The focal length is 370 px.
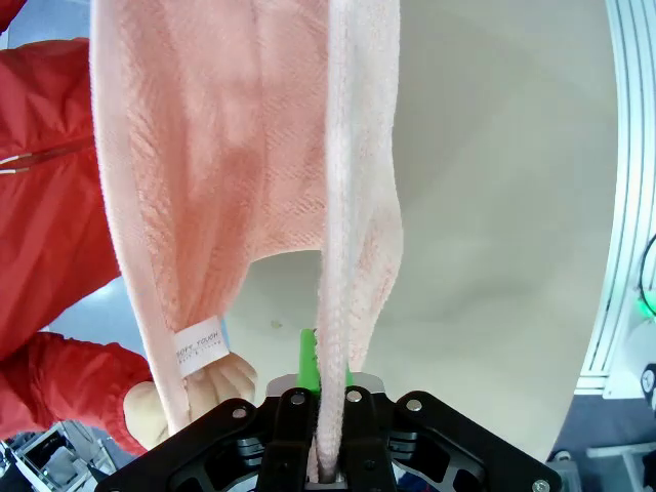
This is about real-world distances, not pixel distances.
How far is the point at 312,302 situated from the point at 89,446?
4.085 meters

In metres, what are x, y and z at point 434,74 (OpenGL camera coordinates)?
(0.132, 0.220, -0.412)

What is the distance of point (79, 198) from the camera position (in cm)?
38.0

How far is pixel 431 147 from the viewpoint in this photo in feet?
1.452

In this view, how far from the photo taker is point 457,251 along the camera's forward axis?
1.545 ft

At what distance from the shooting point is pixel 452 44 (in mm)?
393

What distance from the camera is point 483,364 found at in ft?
1.659

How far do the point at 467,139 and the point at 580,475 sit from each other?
2142 mm

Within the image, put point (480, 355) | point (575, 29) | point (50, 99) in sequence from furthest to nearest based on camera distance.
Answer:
point (480, 355)
point (575, 29)
point (50, 99)

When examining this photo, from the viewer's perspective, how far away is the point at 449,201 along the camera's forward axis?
1.494ft

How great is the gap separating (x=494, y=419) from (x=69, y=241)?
67.4cm

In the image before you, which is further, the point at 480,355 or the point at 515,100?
the point at 480,355

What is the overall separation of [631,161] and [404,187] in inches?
16.52

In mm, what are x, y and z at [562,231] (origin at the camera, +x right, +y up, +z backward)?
(305, 27, -417)

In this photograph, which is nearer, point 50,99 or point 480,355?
point 50,99

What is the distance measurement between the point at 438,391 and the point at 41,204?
607 millimetres

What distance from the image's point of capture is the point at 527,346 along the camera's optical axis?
18.73 inches

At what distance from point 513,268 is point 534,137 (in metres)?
0.172

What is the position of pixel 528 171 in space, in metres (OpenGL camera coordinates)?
(0.251, 0.100, -0.411)

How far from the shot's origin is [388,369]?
0.556m

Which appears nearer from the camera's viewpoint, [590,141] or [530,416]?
[590,141]

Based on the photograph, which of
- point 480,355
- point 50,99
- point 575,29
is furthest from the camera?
point 480,355

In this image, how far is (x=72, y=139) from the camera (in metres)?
0.350
